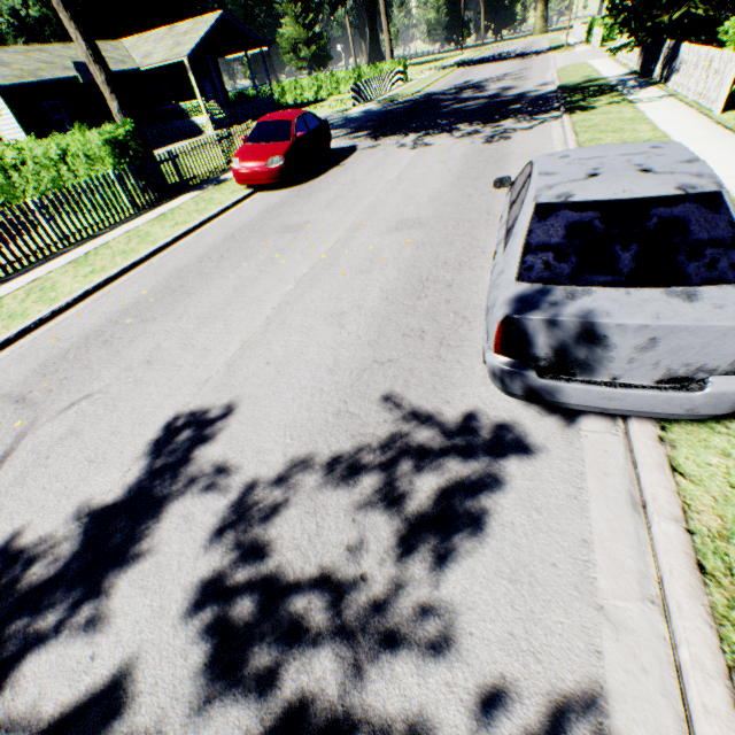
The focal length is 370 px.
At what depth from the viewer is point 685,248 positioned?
258cm

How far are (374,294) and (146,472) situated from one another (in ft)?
11.9

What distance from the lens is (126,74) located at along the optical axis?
2659 cm

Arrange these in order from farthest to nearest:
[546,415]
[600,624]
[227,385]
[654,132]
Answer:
[654,132], [227,385], [546,415], [600,624]

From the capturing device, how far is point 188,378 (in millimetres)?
4605

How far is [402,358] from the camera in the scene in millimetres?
4250

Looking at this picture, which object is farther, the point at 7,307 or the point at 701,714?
the point at 7,307

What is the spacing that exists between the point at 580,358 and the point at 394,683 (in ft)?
7.84

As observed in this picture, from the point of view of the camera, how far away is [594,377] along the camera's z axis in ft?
8.91

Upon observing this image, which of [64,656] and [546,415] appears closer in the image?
[64,656]

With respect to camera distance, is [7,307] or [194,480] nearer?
[194,480]

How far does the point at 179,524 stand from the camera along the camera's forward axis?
3.07 meters

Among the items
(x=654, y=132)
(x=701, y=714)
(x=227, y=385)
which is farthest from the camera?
(x=654, y=132)

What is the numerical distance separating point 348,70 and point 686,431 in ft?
143

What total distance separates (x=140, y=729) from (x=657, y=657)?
2.93 m

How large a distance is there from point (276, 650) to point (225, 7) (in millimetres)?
112765

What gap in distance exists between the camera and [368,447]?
3373 millimetres

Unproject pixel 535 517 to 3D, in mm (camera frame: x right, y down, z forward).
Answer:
(1224, 1090, 2674)

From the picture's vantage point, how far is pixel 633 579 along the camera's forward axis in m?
2.30

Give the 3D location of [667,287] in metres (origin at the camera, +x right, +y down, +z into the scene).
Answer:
(2.05, -0.55, 2.51)

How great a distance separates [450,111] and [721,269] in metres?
19.0

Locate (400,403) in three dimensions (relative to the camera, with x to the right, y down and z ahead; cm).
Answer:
(33, 37, 372)

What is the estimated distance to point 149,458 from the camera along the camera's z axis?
368cm
